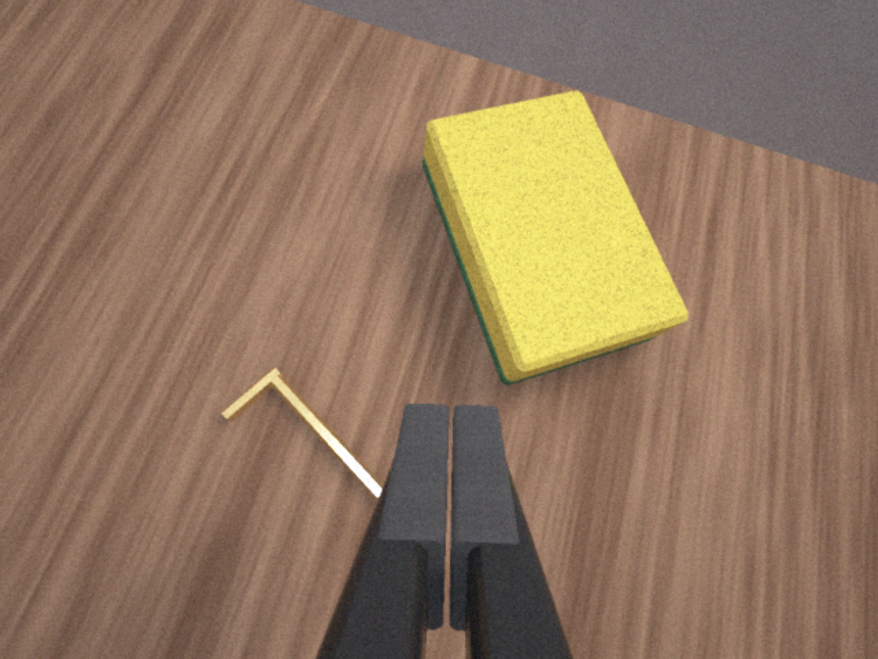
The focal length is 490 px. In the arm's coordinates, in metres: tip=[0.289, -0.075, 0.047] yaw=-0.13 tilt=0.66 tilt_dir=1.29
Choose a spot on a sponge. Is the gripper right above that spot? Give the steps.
Sponge: pixel (546, 235)
Going straight down, the gripper lands at: (426, 456)
Error right in the image ≈ 0.033 m
Error up in the image ≈ 0.068 m
Image right, in the arm's axes = (cos(yaw), sin(yaw)) = (cos(-0.13), sin(-0.13)) = (0.992, -0.130)
Image up, in the arm's axes = (-sin(yaw), cos(yaw)) = (0.130, 0.992)
Move = error right × image right + error up × image up = 0.033 × (0.992, -0.130) + 0.068 × (0.130, 0.992) = (0.042, 0.063) m
New position = tip + move = (0.289, -0.075) + (0.042, 0.063) = (0.331, -0.012) m
Distance to move = √(0.042² + 0.063²) = 0.076 m
Lined up (within 0.02 m)? 0.076 ≥ 0.02, so no
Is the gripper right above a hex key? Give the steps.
Hex key: pixel (310, 422)
Going straight down, the gripper lands at: (426, 456)
Error right in the image ≈ -0.037 m
Error up in the image ≈ 0.009 m
Image right, in the arm's axes = (cos(yaw), sin(yaw)) = (cos(-0.13), sin(-0.13)) = (0.992, -0.130)
Image up, in the arm's axes = (-sin(yaw), cos(yaw)) = (0.130, 0.992)
Move = error right × image right + error up × image up = -0.037 × (0.992, -0.130) + 0.009 × (0.130, 0.992) = (-0.036, 0.014) m
New position = tip + move = (0.289, -0.075) + (-0.036, 0.014) = (0.253, -0.061) m
Distance to move = √((-0.036)² + 0.014²) = 0.039 m
Lined up (within 0.02 m)? 0.039 ≥ 0.02, so no
